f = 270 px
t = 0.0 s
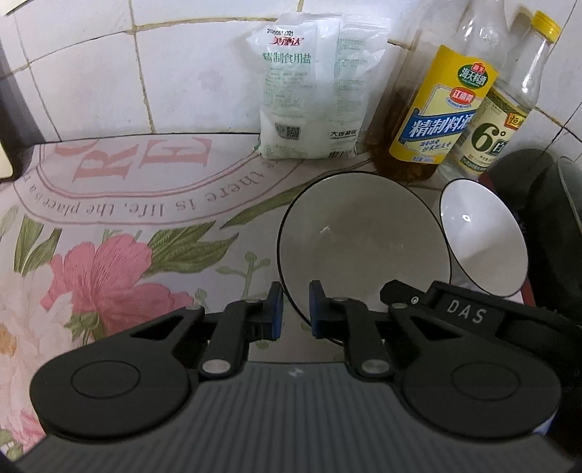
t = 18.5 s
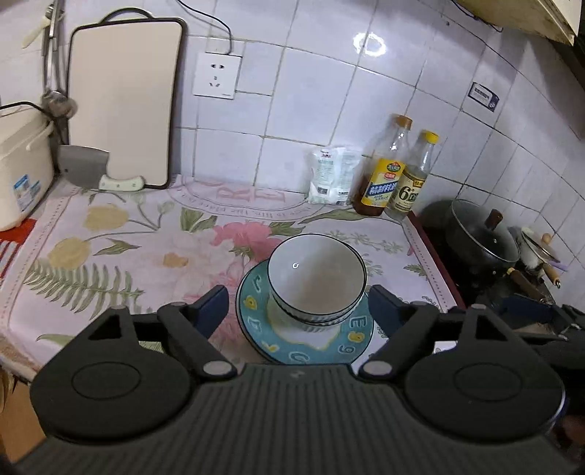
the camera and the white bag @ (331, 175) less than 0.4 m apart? No.
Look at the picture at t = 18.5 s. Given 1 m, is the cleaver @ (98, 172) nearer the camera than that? Yes.
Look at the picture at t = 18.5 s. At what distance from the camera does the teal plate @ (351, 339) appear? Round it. Around 0.36 m.
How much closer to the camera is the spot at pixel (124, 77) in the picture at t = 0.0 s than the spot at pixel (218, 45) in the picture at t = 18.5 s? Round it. 0.22 m.
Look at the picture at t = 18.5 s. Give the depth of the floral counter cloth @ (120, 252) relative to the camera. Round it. Around 0.41 m.
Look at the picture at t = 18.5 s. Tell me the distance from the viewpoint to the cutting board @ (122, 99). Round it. Around 0.43 m.
